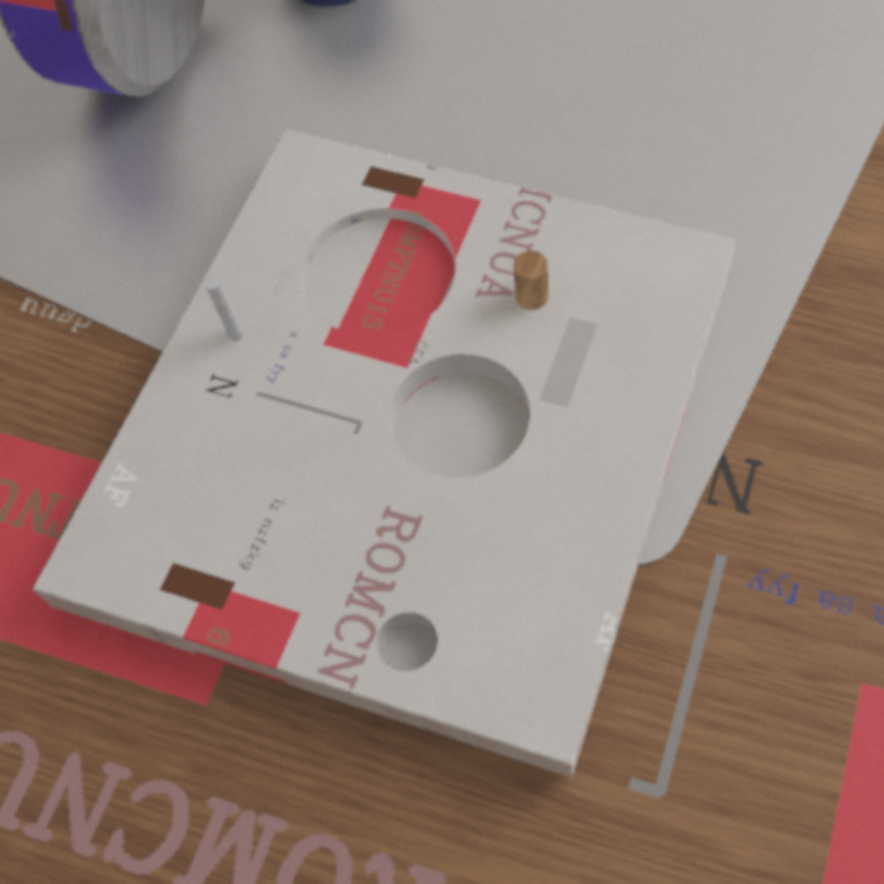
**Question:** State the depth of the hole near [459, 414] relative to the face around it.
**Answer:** 11 millimetres

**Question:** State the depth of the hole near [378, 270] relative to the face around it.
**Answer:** 5 millimetres

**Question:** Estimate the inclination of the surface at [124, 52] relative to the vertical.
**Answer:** 0 degrees

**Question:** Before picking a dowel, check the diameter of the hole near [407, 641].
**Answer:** 16 millimetres

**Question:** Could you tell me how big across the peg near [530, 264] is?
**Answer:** 10 millimetres

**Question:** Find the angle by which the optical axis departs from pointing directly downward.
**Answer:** 28 degrees

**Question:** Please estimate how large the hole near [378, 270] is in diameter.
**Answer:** 47 millimetres

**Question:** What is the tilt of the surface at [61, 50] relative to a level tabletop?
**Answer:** 90 degrees

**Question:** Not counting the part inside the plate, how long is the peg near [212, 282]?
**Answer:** 27 millimetres

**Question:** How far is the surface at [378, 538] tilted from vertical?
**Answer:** 90 degrees

